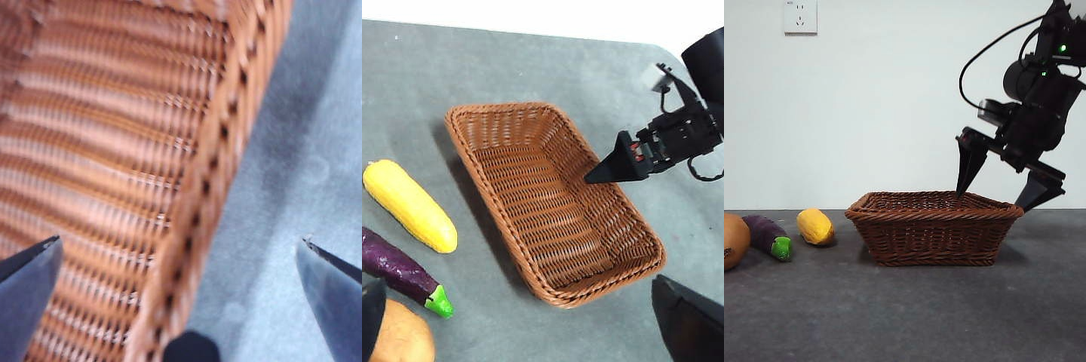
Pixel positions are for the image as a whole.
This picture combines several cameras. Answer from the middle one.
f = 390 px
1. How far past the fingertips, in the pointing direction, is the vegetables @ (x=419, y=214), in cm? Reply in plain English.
Depth-wise, along the approach, the vegetables @ (x=419, y=214) lies in front of the fingers by 28.3 cm.
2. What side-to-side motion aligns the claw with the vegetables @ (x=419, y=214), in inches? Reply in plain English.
Compared with the fingertips, the vegetables @ (x=419, y=214) sits off to the side by 4.3 in left.
